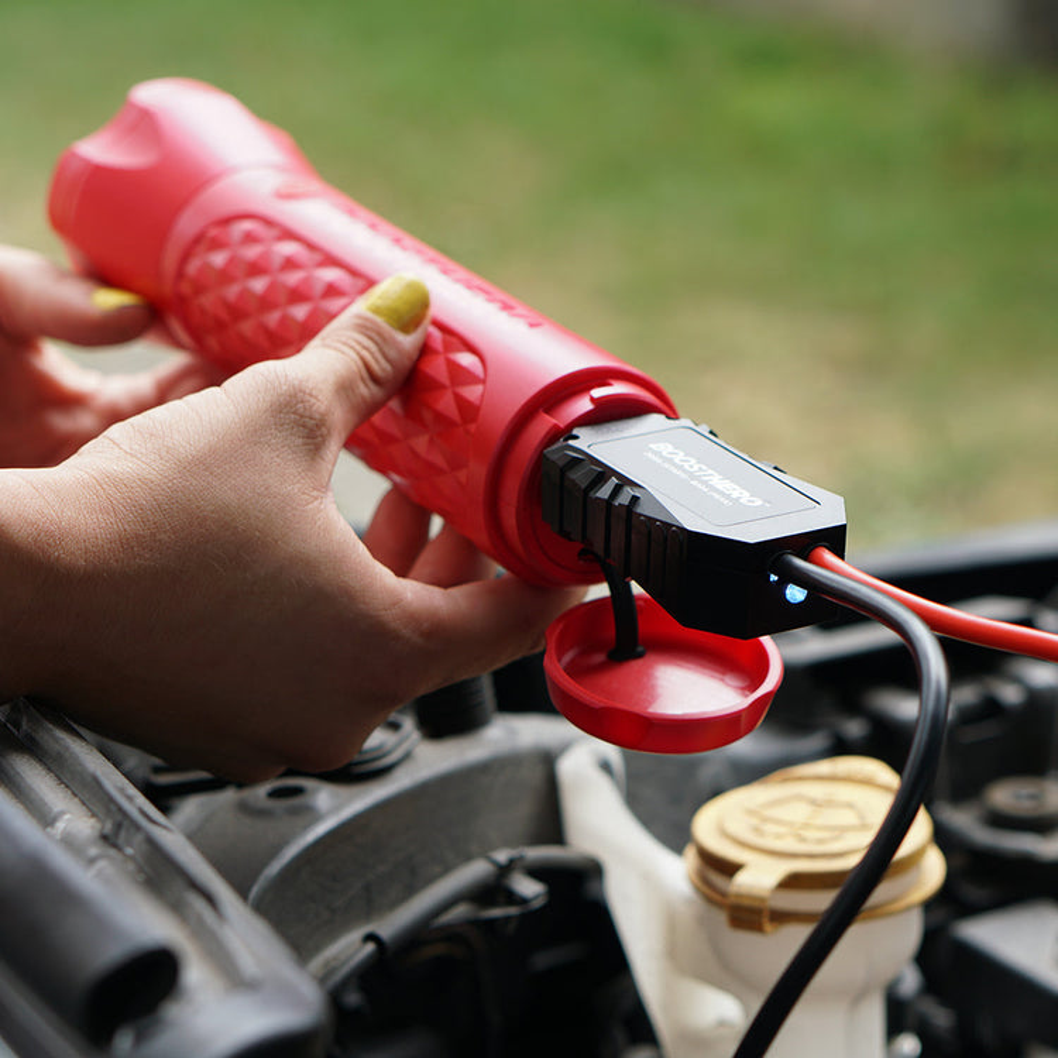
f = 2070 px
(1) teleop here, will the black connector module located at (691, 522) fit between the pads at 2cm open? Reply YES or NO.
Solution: NO.
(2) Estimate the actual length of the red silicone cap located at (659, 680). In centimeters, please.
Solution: close to 5.0cm
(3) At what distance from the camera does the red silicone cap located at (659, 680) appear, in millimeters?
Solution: Roughly 458mm.
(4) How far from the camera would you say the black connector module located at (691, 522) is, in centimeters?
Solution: Somewhere near 42.0cm.
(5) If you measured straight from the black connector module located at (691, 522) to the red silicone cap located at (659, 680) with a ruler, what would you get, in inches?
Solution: That's roughly 2.0in.
